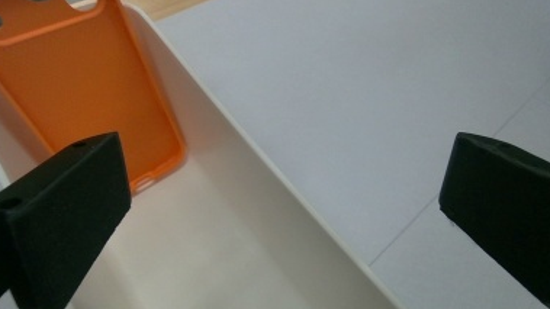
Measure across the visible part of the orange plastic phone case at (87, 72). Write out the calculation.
Actual size ~ 7.3 cm
Edges: (15, 107), (138, 48)
Apparent size = sqrt((138 - 15)**2 + (107 - 48)**2) = 136 px
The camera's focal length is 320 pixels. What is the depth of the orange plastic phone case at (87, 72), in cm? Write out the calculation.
Distance = focal length * actual size / apparent size = 320 * 7.3 / 136 = 17.2 cm
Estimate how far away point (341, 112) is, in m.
0.282
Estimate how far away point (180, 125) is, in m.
0.220
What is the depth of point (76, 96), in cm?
18.2
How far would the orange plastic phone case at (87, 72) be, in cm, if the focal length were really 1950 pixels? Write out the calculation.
Distance = focal length * actual size / apparent size = 1950 * 7.3 / 136 = 104.7 cm
